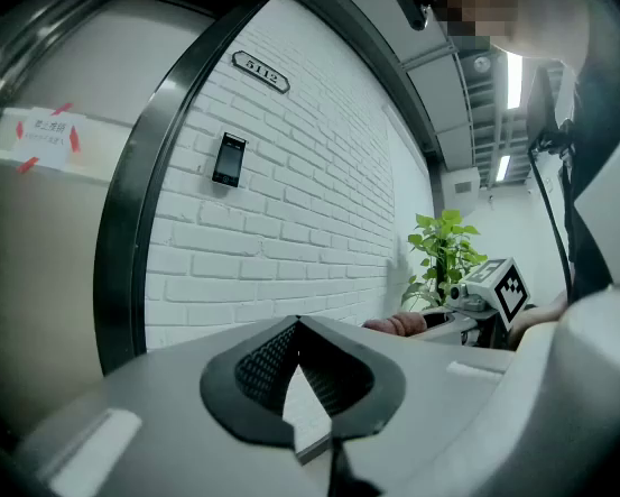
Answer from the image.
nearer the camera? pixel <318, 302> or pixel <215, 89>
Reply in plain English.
Pixel <215, 89>.
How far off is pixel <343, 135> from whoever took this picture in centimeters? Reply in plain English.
The camera is 81.0 centimeters from pixel <343, 135>.
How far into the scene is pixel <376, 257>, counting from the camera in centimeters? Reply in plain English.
Depth: 101.4 centimeters.
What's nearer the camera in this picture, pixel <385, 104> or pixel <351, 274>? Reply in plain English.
Pretty sure it's pixel <351, 274>.
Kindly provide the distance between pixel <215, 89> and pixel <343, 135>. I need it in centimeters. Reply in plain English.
Best guess: 67.6 centimeters.
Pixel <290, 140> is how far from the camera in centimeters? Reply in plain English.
About 56.3 centimeters from the camera.
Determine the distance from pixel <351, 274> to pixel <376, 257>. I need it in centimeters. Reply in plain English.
It comes to 29.0 centimeters.
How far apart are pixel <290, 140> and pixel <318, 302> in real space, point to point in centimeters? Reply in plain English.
About 63.9 centimeters.
